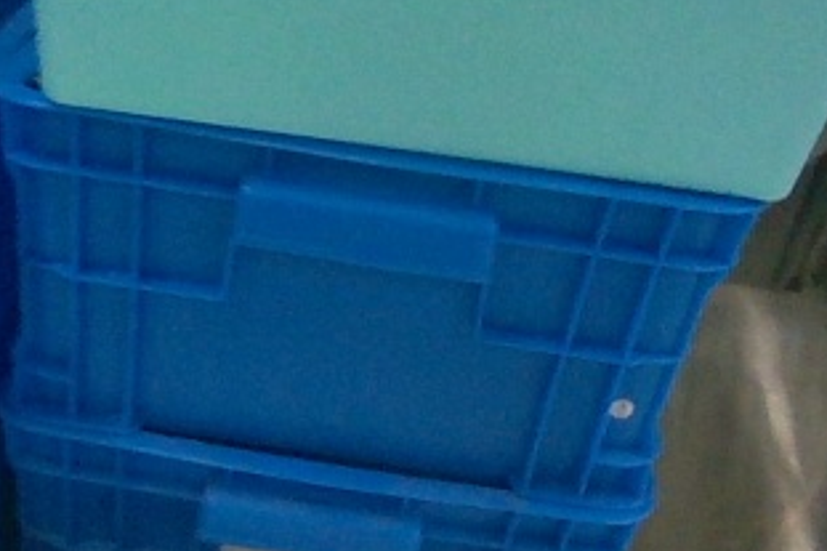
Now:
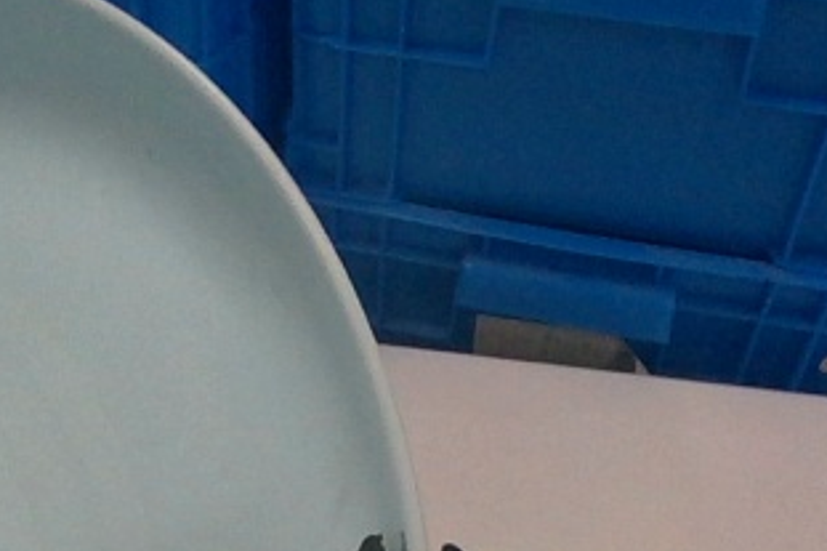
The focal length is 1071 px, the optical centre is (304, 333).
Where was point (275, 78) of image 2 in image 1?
[3, 302]
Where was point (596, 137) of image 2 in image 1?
[337, 370]
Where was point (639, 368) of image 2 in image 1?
out of view
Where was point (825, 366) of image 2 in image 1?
out of view
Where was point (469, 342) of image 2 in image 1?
out of view
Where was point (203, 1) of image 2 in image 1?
out of view
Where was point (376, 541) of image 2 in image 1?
on the gripper
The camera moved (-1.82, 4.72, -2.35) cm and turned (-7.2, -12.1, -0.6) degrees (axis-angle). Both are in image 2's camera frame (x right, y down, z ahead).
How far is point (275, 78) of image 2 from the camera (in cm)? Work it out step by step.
Match in image 1: (3, 302)
Lens distortion: small
Corrected for the turn = (3, 302) rotated by (7.2, 12.1, 0.6) degrees = (236, 167)
Parallax in y = 167 - 78 = 89 px
Pixels from centre = 167 - 333 = -166 px
Depth = (focal length · move down - pixels from centre · move ahead) / parallax = (1071 · 4.72 - (-166) · (-2.35)) / 89 = (5055.12 - 390.1) / 89 = 4665.02 / 89 = 52.4 cm
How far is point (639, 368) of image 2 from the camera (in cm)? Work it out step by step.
Match in image 1: out of view, so can't triangulate
Depth by eye ≈ 54.4 cm
